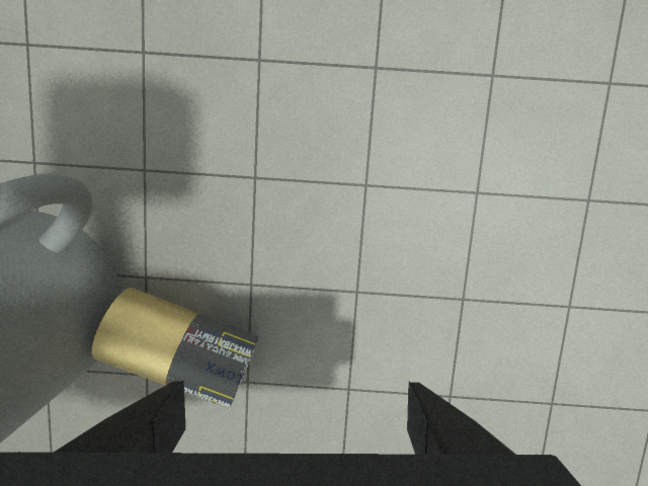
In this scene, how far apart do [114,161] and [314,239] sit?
0.096 metres

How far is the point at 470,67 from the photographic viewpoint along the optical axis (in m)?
0.178

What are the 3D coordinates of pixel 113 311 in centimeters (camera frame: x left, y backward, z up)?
(8.5, -17.1, -2.8)

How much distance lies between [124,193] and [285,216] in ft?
0.241

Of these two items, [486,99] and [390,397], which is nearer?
[486,99]

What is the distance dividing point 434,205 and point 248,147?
0.087 meters

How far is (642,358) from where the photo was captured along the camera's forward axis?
0.201 meters

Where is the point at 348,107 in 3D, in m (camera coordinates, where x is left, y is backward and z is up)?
(-0.011, -0.182, 0.058)

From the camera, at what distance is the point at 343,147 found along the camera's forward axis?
0.185 metres

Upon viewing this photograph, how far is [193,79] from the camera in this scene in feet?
0.595

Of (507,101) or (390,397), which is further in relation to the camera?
(390,397)

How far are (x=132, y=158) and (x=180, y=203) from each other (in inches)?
1.12

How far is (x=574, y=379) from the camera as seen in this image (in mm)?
203

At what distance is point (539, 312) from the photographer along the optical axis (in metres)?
0.197

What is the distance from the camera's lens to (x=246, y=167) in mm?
188

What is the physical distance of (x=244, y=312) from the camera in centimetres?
20.0

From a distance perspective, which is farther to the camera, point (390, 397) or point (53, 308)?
point (390, 397)
